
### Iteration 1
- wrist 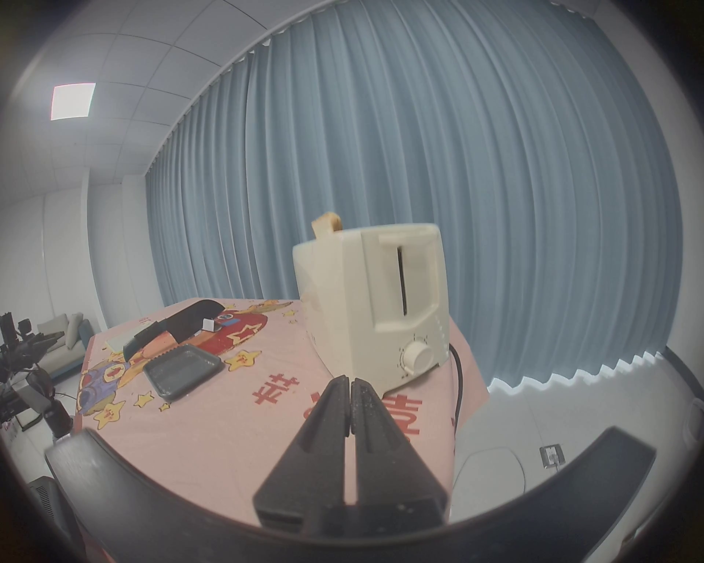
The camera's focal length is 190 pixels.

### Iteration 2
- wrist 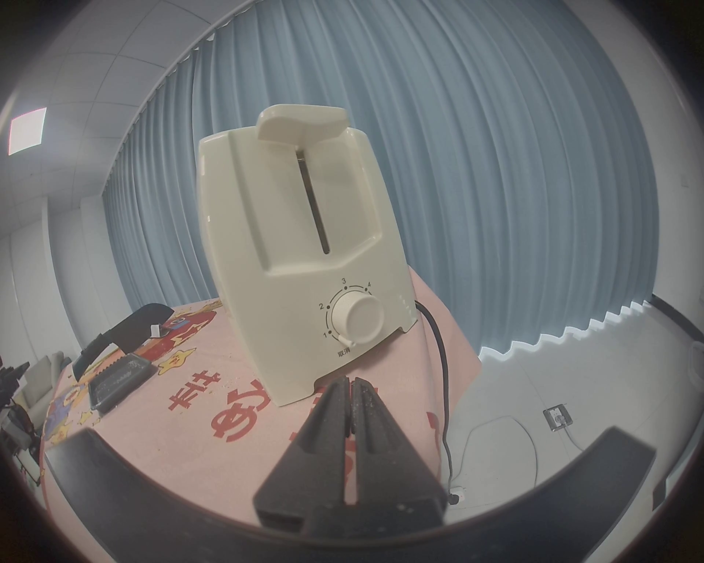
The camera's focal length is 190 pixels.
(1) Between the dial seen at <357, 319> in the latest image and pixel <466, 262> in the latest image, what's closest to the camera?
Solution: The dial seen at <357, 319> in the latest image is the nearer one.
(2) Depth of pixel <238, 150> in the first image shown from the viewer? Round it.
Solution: The depth is 44 inches.
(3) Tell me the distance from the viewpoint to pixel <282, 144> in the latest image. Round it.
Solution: About 3 inches.
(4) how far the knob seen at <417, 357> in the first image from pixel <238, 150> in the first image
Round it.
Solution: approx 66 inches
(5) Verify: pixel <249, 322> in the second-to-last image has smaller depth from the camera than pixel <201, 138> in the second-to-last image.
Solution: yes
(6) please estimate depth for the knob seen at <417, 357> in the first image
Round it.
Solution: Estimated at 6 inches.
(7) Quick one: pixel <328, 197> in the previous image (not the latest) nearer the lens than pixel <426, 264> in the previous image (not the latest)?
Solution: no
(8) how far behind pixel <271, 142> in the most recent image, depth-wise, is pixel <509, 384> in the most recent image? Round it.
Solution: Around 25 inches deeper.
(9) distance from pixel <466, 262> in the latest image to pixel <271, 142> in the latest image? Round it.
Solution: Just about 37 inches.
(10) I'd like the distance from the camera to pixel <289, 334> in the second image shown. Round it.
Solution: 4 inches or so.
